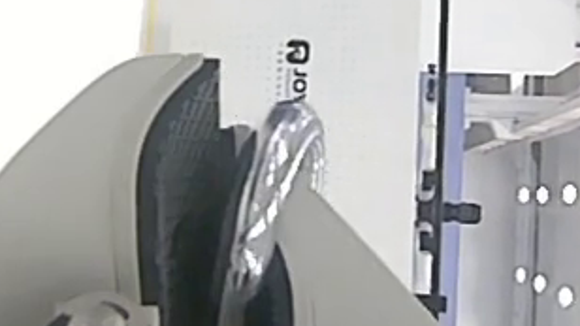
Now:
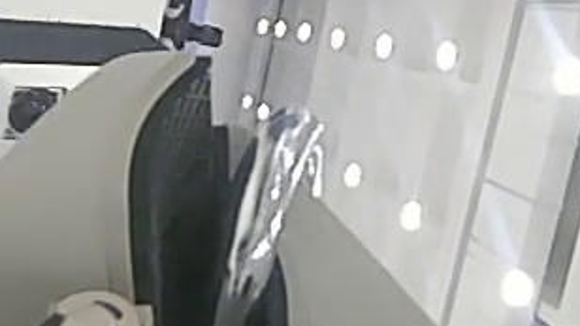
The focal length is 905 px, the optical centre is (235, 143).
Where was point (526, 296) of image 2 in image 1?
out of view
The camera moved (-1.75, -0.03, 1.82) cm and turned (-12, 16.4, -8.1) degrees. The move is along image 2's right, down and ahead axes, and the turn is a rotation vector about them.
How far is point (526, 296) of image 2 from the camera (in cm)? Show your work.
Same point in image 1: out of view, so can't triangulate
Depth by eye ≈ 748.1 cm
